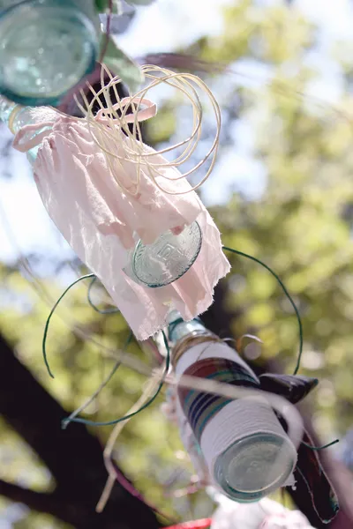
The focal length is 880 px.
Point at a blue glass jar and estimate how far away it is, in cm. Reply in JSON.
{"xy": [244, 450], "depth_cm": 60.8}
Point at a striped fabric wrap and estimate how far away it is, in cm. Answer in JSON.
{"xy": [211, 401], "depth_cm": 63.7}
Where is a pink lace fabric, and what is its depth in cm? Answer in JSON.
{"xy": [122, 219], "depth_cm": 55.8}
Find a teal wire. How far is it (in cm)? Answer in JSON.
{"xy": [287, 294], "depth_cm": 67.8}
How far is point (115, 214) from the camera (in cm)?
55.7
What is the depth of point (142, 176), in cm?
57.6
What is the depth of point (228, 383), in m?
0.64
